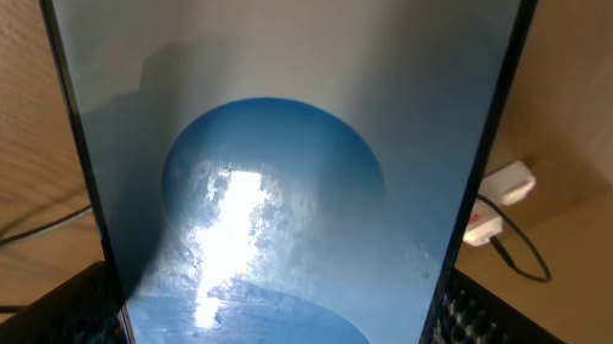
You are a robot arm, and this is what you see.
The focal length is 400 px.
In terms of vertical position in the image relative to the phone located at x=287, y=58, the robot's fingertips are further down.
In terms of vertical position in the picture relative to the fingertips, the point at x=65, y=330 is further down.
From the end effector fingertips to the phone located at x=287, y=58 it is 6 cm.
